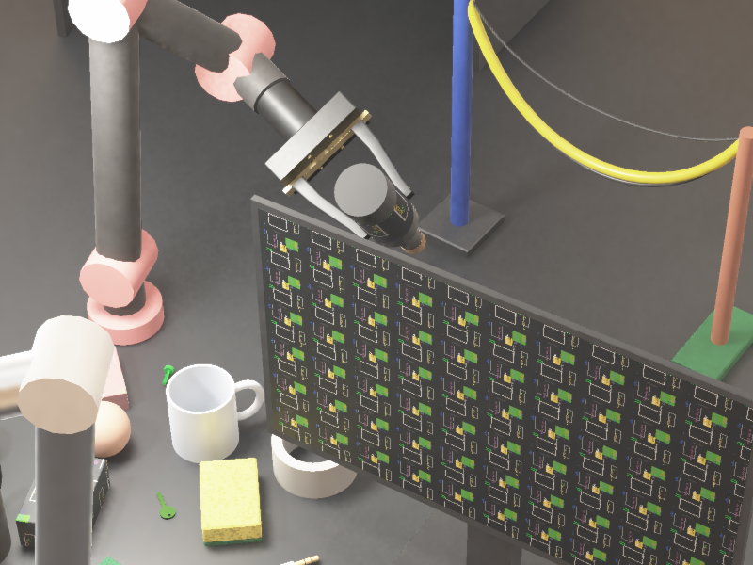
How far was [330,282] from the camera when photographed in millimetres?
2015

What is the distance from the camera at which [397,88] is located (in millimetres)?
2888

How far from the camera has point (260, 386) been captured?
2367 millimetres

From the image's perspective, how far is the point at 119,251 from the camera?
2.422m

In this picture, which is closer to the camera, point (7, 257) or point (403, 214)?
point (403, 214)

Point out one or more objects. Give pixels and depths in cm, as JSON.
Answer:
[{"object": "sponge", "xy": [230, 502], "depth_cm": 227.7}, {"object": "mug", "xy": [206, 411], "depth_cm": 230.6}]

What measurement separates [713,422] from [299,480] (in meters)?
0.625

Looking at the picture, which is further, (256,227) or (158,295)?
(158,295)

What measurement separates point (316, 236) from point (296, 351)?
0.595ft

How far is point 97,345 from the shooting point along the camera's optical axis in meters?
1.583

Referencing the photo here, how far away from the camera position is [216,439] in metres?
2.340

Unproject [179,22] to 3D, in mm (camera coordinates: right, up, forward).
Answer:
(-222, 293, 2240)

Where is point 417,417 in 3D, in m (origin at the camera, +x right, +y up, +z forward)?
(0.043, -0.141, 2.073)

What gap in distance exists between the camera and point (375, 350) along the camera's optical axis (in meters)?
2.043

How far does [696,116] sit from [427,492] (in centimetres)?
91.9

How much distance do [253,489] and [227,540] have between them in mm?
67

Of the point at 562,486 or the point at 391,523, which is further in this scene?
the point at 391,523

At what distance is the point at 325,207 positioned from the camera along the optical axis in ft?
7.516
